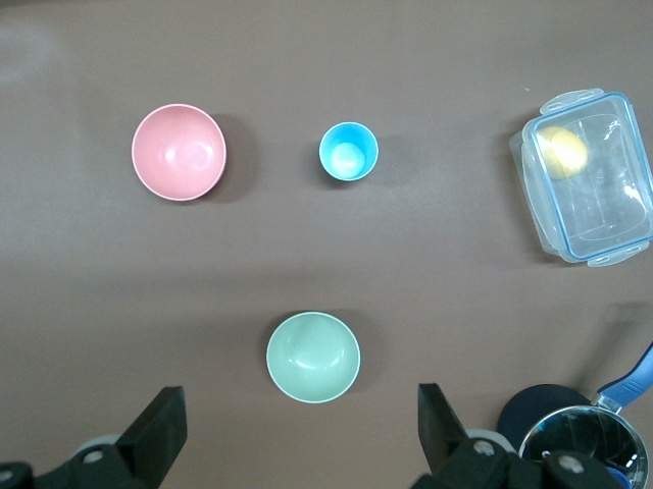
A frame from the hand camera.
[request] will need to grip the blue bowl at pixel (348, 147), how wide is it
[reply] 3.2in
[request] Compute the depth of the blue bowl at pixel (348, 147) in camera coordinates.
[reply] 23.0in
